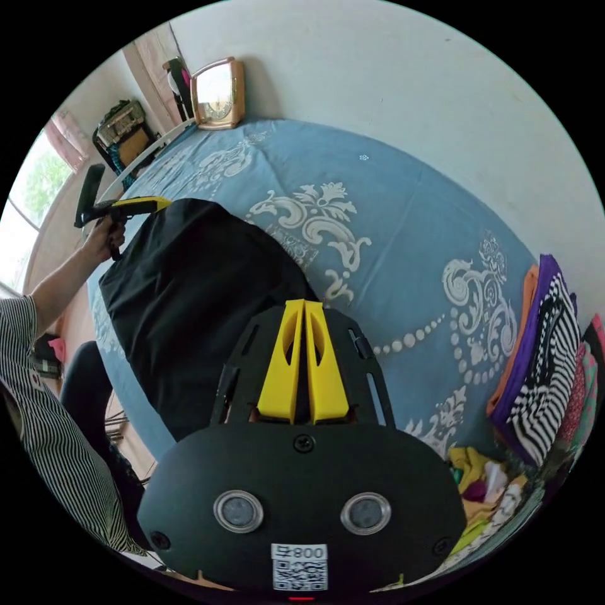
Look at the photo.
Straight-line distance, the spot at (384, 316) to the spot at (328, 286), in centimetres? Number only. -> 14.2
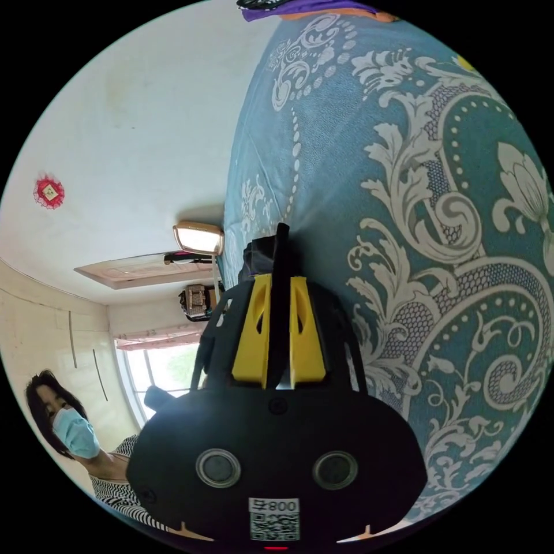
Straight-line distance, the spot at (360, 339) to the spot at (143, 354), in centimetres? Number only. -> 561.2
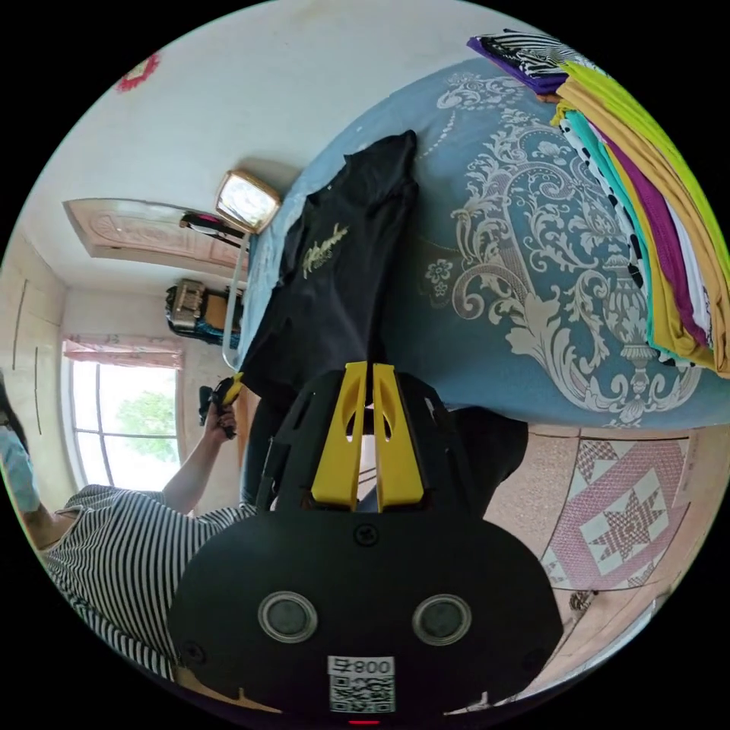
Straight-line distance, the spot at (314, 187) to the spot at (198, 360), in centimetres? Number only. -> 447.0
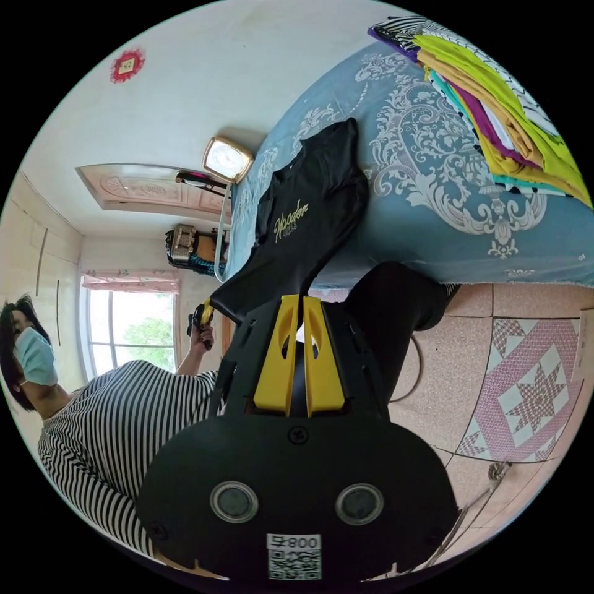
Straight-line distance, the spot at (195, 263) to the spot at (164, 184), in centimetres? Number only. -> 209.8
